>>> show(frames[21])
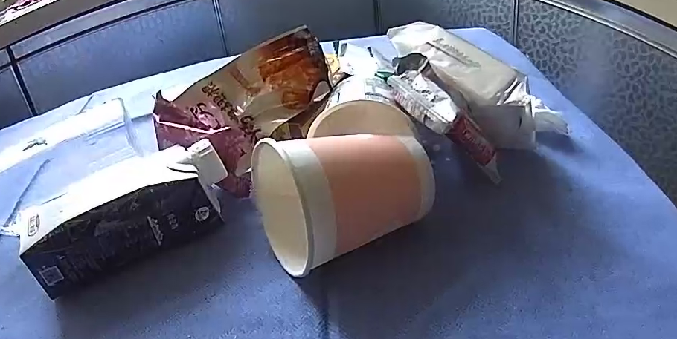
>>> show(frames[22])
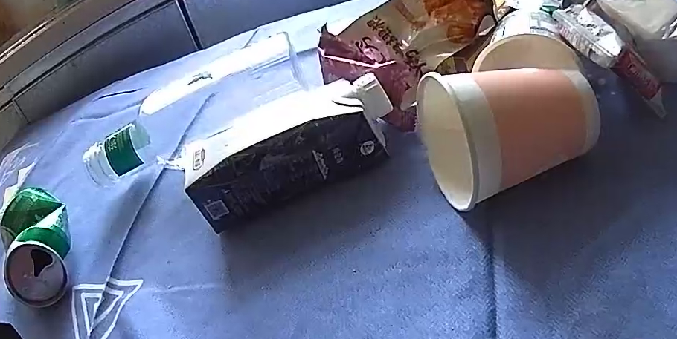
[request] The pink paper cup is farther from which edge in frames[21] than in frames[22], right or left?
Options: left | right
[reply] right
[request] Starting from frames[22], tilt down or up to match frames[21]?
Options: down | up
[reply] up
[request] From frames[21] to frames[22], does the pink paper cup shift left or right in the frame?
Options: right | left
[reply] right
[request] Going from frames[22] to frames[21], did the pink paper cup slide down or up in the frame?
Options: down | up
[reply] down
